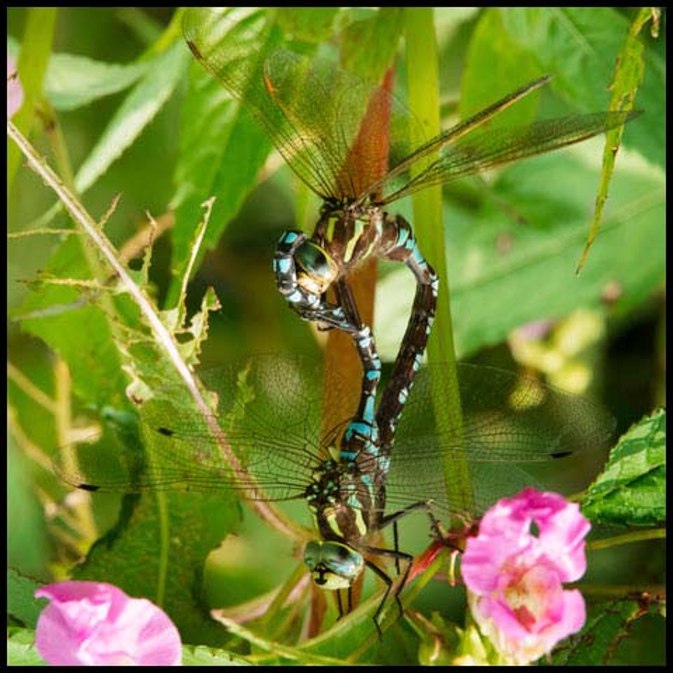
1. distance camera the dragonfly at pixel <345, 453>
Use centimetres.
28.9 cm
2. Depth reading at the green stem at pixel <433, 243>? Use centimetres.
29.3 cm
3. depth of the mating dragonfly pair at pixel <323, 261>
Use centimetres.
27.3 cm
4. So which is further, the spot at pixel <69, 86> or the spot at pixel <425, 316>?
the spot at pixel <69, 86>
